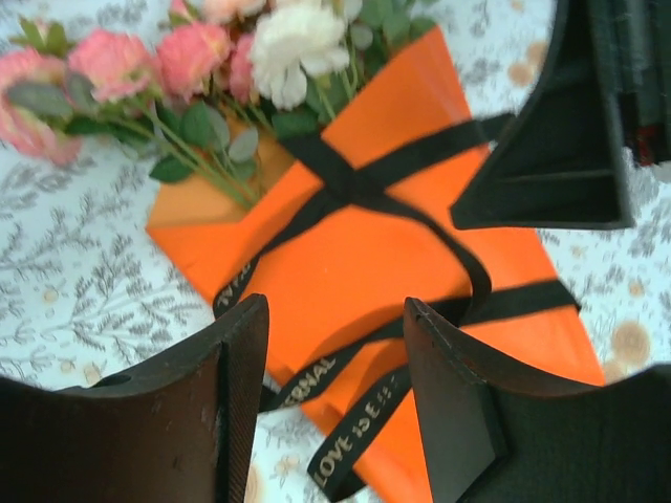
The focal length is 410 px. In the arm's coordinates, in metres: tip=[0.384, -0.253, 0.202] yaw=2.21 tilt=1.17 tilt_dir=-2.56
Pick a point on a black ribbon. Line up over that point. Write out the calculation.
Black ribbon: at (351, 187)
Spot straight below the gripper: (303, 341)
Error right in the image ≈ 0.032 m
Error up in the image ≈ 0.115 m
Image right, in the arm's axes = (cos(yaw), sin(yaw)) = (cos(2.21), sin(2.21)) = (-0.597, 0.803)
Image up, in the arm's axes = (-sin(yaw), cos(yaw)) = (-0.803, -0.597)
Move = error right × image right + error up × image up = 0.032 × (-0.597, 0.803) + 0.115 × (-0.803, -0.597) = (-0.111, -0.043) m
Goal = tip + move = (0.384, -0.253) + (-0.111, -0.043) = (0.273, -0.296) m
Distance to move = √((-0.111)² + (-0.043)²) = 0.119 m
Lined up already (within 0.02 m)? 0.119 ≥ 0.02, so no
